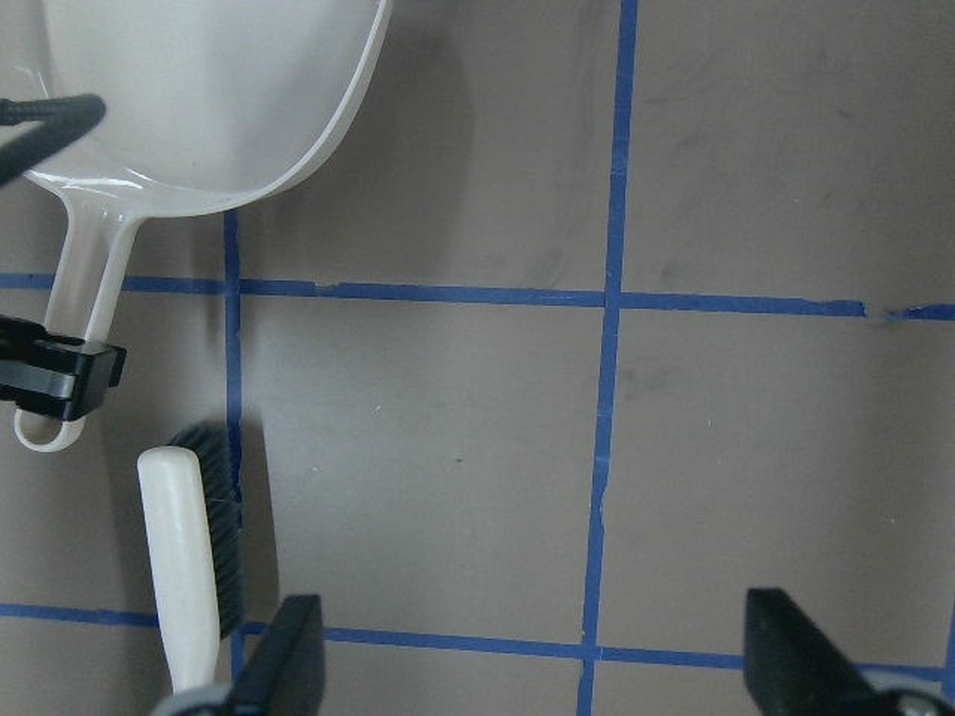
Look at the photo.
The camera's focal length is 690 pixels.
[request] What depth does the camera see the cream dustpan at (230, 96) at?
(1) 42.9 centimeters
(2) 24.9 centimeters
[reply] 1
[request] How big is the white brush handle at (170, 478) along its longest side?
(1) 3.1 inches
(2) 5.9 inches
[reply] 2
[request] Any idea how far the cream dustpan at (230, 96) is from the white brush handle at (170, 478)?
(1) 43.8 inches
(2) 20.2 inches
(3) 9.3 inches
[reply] 3
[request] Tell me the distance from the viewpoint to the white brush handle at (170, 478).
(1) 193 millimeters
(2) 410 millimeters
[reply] 2
